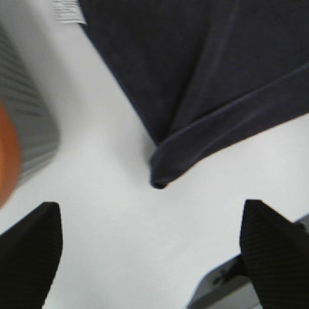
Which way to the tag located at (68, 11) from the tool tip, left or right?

Left.

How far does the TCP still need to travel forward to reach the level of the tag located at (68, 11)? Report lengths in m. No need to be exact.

0.28 m.

